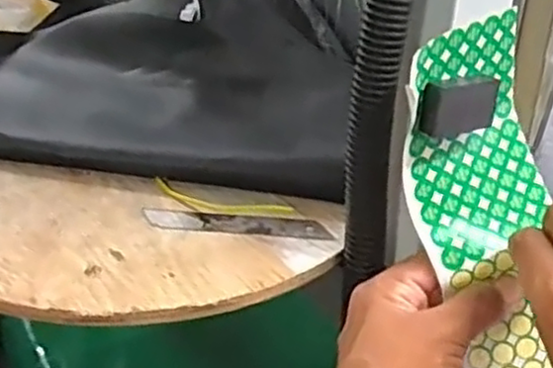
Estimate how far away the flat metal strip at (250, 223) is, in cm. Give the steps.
Edge pixels: (144, 218), (329, 231)
Real size ≈ 10.1 cm
Apparent size = √((329 − 144)² + (231 − 218)²) = 185 px
Focal length ≈ 700 px
Depth = focal length × real size ÷ apparent size = 700 × 10.1 ÷ 185 = 38.2 cm
